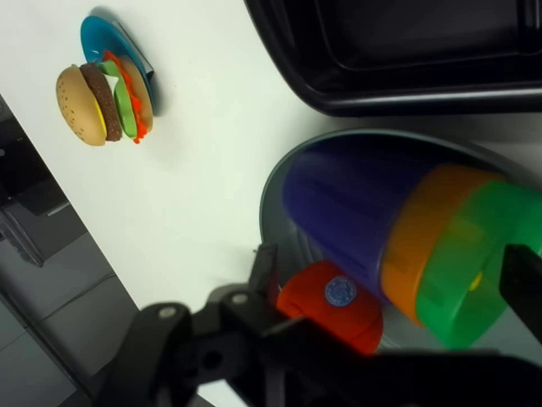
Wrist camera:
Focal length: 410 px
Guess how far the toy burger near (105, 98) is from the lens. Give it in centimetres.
Roughly 35.3 cm
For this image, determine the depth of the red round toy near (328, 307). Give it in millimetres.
Roughly 286 mm
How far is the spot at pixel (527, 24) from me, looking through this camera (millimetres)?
Roughly 160 mm
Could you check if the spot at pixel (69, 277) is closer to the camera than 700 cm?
Yes
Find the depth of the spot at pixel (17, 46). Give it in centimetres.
Roughly 55.2 cm
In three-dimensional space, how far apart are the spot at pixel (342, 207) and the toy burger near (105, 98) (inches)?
Roughly 9.5 in
